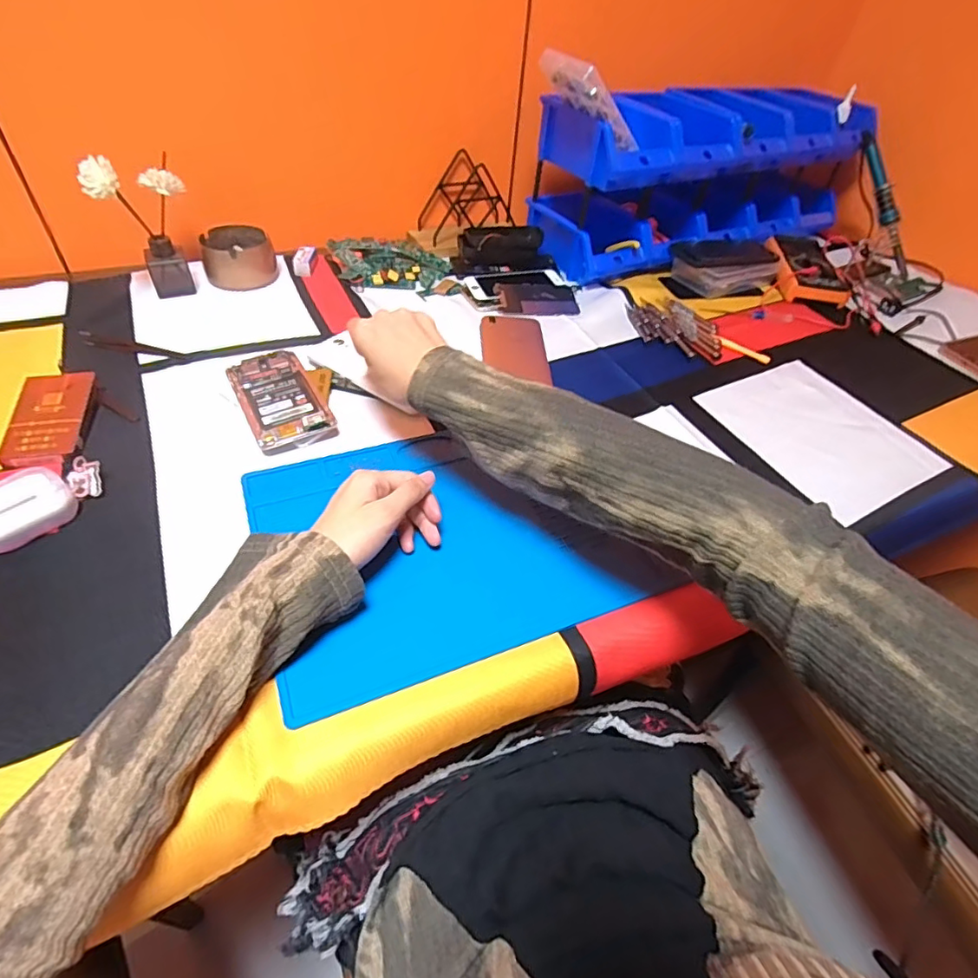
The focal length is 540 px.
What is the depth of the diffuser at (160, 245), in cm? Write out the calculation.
Edge pixels: (92, 155), (193, 295)
Real size ≈ 19.7 cm
Apparent size = √((193 - 92)² + (295 - 155)²) = 173 px
Distance = focal length × real size / apparent size = 540 × 19.7 / 173 = 61.5 cm
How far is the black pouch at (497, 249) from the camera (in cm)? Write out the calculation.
Edge pixels: (454, 265), (552, 259)
Real size ≈ 14.0 cm
Apparent size = √((552 - 454)² + (265 - 259)²) = 98 px
Distance = focal length × real size / apparent size = 540 × 14.0 / 98 = 77.1 cm
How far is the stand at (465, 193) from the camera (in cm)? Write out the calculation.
Edge pixels: (417, 232), (505, 197)
Real size ≈ 14.0 cm
Apparent size = √((505 - 417)² + (232 - 197)²) = 95 px
Distance = focal length × real size / apparent size = 540 × 14.0 / 95 = 79.6 cm
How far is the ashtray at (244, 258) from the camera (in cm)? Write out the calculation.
Edge pixels: (201, 258), (276, 258)
Real size ≈ 9.7 cm
Apparent size = 276 - 201 = 75 px
Distance = focal length × real size / apparent size = 540 × 9.7 / 75 = 69.8 cm
